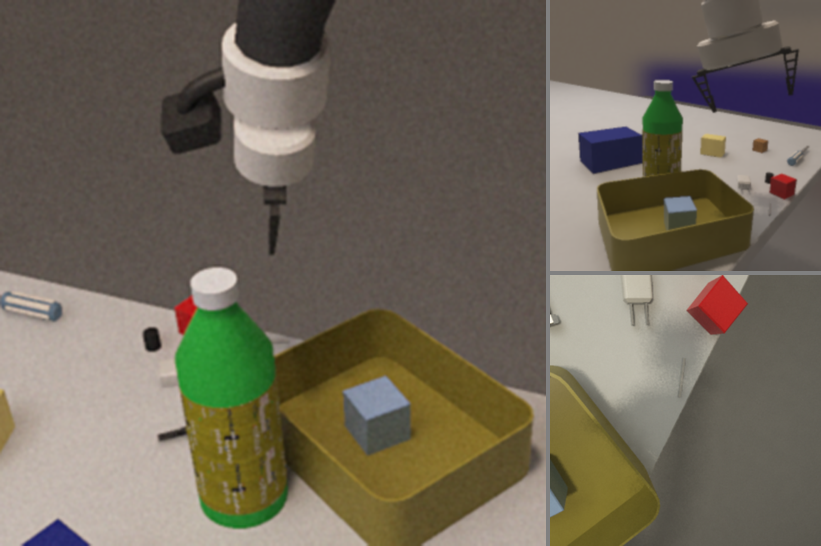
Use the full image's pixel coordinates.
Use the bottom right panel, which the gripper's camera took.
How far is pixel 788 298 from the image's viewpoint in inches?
51.50

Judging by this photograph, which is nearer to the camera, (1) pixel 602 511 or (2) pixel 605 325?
(2) pixel 605 325

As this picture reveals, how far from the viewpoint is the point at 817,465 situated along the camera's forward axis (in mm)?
1605

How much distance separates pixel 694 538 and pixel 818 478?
802 millimetres

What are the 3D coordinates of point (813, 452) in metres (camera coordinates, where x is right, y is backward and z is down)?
(0.725, -1.574, 0.236)

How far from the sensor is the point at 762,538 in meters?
1.597

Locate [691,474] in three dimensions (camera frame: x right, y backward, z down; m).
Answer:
(0.027, -1.351, 0.313)

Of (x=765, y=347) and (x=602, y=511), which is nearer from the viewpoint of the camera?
(x=602, y=511)

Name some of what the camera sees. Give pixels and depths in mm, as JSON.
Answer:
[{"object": "bin", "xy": [572, 449], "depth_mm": 245}, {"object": "plug", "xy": [636, 292], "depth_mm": 222}, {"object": "cube", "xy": [717, 306], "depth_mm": 228}]

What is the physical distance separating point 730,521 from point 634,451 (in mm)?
1381

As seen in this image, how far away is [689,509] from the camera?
4.573 ft

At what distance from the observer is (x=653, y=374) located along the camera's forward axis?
25.7cm

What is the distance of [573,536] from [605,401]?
0.137 m

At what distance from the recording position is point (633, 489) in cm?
27.2

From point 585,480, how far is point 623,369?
4.35 inches

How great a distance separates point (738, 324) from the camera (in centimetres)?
125.6

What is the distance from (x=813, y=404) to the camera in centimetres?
149.7
